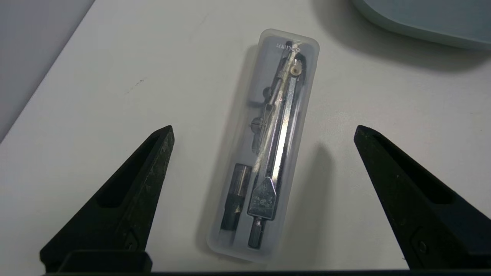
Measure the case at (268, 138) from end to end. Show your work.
Actual size ≈ 13.5 cm
Opposite edges: (238, 257), (295, 34)
Size in the image = √((295 - 238)² + (257 - 34)²) = 230 px
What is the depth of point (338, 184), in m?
0.150
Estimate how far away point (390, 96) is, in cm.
16.2
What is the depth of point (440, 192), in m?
0.081
